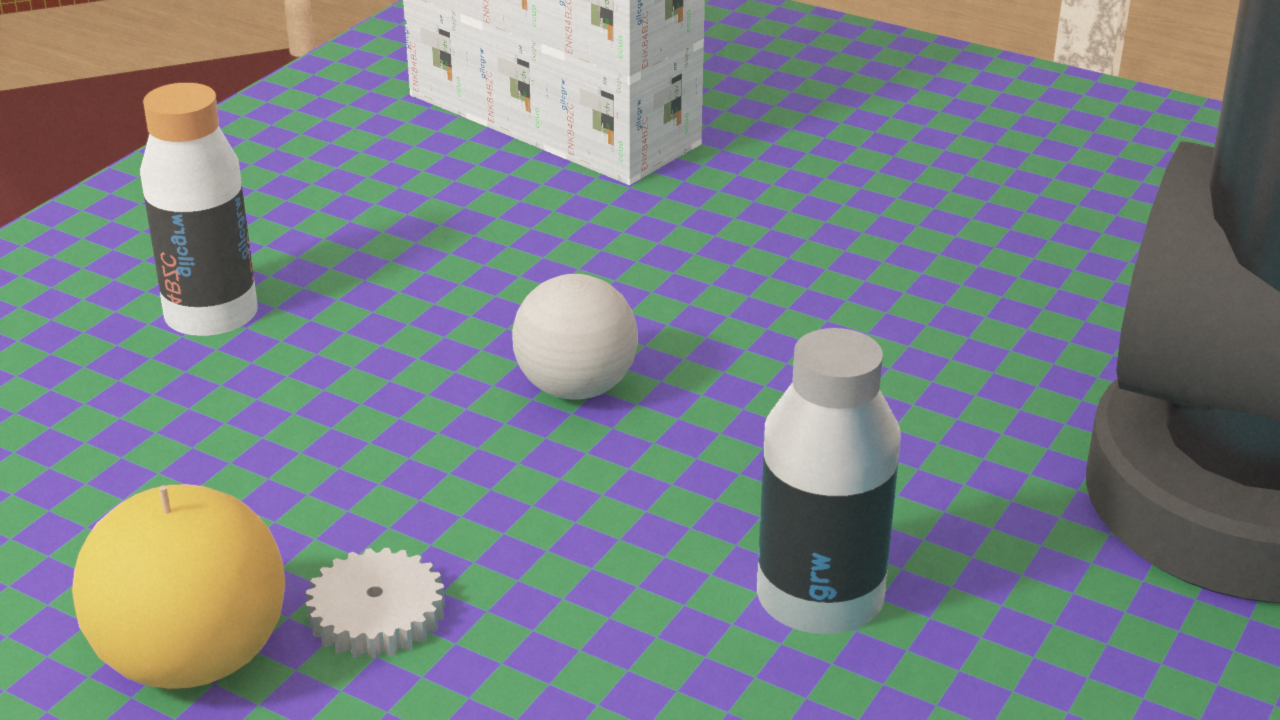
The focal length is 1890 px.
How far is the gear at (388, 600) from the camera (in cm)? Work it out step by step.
Actual size ≈ 4.9 cm
Edges: (307, 612), (443, 593)
Size in pixels = √((443 − 307)² + (612 − 593)²) = 137 px
Depth = focal length × actual size ÷ size in pixels = 1890 × 4.9 ÷ 137 = 67.6 cm
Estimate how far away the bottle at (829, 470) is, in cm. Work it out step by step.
Actual size ≈ 11.4 cm
Edges: (817, 633), (840, 328)
Size in pixels = √((840 − 817)² + (633 − 328)²) = 306 px
Depth = focal length × actual size ÷ size in pixels = 1890 × 11.4 ÷ 306 = 70.4 cm
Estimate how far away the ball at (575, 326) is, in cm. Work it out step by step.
Actual size ≈ 5.2 cm
Edges: (575, 274), (575, 399)
Size in pixels = 399 − 274 = 125 px
Depth = focal length × actual size ÷ size in pixels = 1890 × 5.2 ÷ 125 = 78.6 cm
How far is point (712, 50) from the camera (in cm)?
109.4
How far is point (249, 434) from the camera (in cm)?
78.2
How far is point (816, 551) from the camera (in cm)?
66.2
